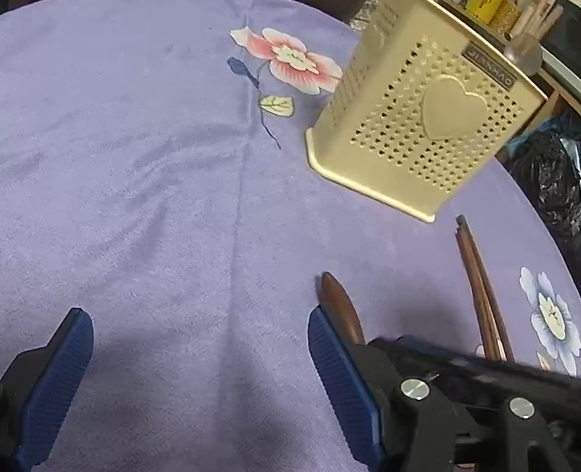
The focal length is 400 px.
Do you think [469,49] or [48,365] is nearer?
[48,365]

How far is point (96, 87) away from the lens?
236 mm

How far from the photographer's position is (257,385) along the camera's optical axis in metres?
0.168

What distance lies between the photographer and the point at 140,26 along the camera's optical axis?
0.324 meters

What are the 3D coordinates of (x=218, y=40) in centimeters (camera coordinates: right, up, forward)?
(-6.9, 20.5, 37.4)

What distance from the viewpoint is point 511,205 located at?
504mm

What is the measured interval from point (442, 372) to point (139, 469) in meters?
0.115

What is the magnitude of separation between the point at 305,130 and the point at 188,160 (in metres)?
0.131

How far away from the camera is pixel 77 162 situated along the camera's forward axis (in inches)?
7.46

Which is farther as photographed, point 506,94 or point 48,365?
point 506,94

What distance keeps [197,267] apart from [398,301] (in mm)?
136

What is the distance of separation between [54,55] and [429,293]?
13.11 inches

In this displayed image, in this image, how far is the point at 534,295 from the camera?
0.380 meters

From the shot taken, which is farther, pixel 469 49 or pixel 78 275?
pixel 469 49

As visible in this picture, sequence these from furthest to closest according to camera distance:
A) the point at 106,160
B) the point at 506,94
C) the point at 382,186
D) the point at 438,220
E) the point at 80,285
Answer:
the point at 438,220 → the point at 382,186 → the point at 506,94 → the point at 106,160 → the point at 80,285

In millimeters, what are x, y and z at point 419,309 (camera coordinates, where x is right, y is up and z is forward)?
(90, -50, 259)

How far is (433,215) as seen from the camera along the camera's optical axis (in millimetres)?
342

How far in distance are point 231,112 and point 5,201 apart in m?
0.184

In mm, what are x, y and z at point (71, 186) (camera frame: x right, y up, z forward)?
(-111, 25, 179)

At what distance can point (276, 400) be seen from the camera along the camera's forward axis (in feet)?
0.551

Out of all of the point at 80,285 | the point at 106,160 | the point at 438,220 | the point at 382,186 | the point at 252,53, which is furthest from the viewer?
the point at 252,53

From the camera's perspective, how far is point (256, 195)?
0.246 metres

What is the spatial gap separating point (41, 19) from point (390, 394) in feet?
1.235
